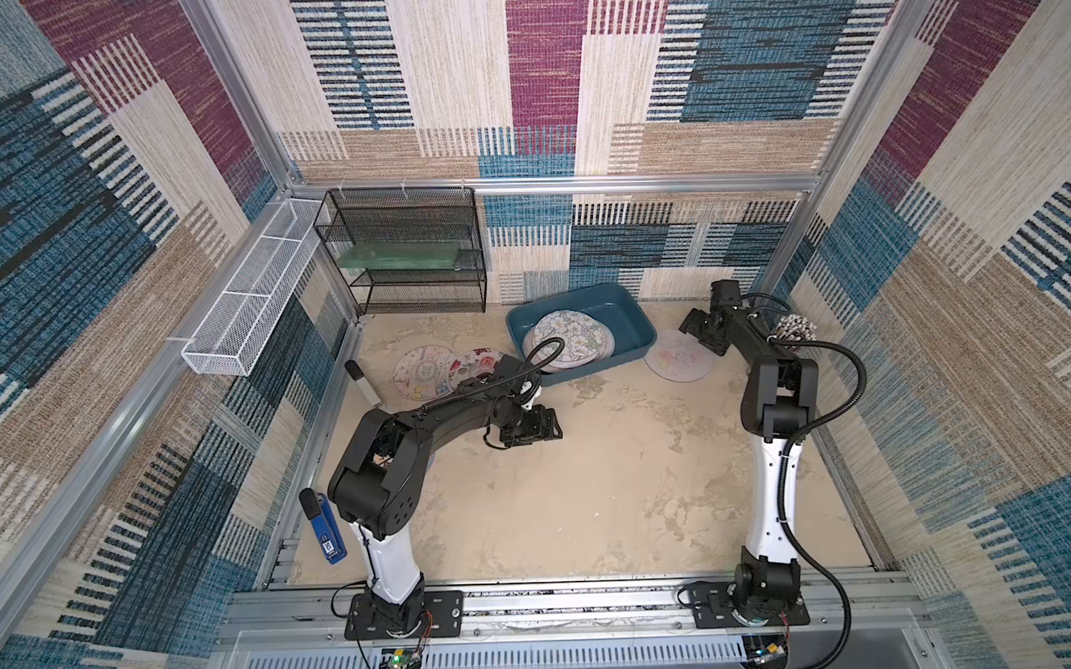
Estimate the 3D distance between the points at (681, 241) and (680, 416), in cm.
46.1
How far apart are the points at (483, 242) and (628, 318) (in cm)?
44.2
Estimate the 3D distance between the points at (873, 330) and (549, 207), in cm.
73.8
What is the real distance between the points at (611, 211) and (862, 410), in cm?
70.3
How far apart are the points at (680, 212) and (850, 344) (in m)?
0.480
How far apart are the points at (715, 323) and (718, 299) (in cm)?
9.7
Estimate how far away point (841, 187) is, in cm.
92.5
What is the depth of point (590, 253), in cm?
114.3
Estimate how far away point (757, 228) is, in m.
1.086
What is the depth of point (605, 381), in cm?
106.5
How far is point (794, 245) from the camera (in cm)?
109.0
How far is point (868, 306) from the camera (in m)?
0.854
